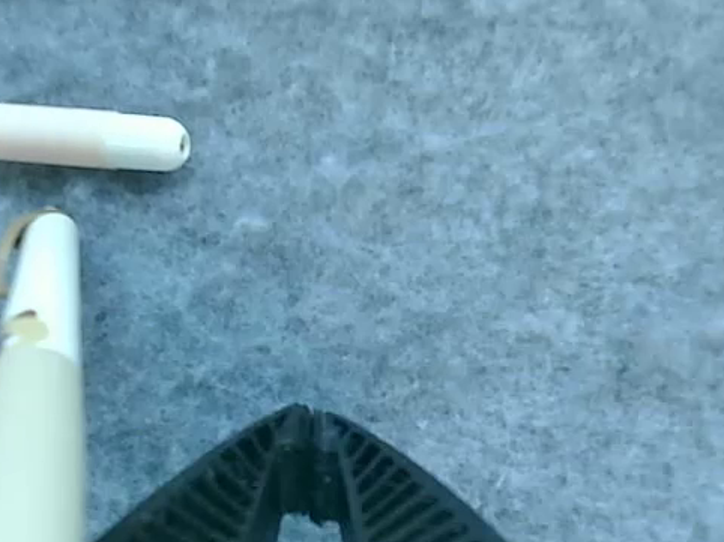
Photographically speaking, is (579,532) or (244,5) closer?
(579,532)

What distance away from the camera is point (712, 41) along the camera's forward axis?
0.139 metres

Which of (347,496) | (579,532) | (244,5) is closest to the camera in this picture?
(347,496)

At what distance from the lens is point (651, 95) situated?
0.138 m

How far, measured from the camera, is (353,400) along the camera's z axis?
133mm

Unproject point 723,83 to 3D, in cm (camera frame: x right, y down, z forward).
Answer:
(7.2, -3.7, 13.7)

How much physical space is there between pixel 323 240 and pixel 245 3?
5.6 centimetres

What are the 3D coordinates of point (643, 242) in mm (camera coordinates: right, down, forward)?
(55, -6, 133)

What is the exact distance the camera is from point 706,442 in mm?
126

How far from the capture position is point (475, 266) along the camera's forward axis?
135 millimetres

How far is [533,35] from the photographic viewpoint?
0.467ft

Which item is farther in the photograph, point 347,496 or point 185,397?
point 185,397

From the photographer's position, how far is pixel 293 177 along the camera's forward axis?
141 millimetres

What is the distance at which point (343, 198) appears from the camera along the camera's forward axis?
14.0 centimetres

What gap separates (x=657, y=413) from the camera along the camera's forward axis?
12.8 cm

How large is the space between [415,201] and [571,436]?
55mm

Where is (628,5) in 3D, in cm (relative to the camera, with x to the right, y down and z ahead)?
(5.5, -5.4, 14.2)

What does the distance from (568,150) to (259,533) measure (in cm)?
9.3

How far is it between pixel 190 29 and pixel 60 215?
49mm

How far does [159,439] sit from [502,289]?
75 mm

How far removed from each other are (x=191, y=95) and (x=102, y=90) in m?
0.020

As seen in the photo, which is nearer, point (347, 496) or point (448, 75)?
point (347, 496)

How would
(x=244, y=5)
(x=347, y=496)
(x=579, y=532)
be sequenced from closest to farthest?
(x=347, y=496)
(x=579, y=532)
(x=244, y=5)
